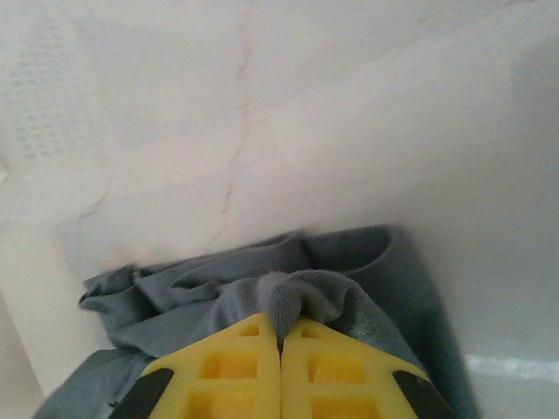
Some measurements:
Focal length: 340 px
In terms of distance to the camera, between the spot at column 493, row 254 and the spot at column 27, row 248 the larger belongs to the spot at column 27, row 248.
The distance between the lens and the spot at column 289, row 262 is 146mm.
Depth-wise, of the spot at column 391, row 139 and the spot at column 17, row 188, the nearer is the spot at column 391, row 139.
From where the picture was taken, the spot at column 412, row 291 is about 119mm away.
Taking depth into account, the spot at column 17, row 188 and the spot at column 522, row 361 are 447mm apart.
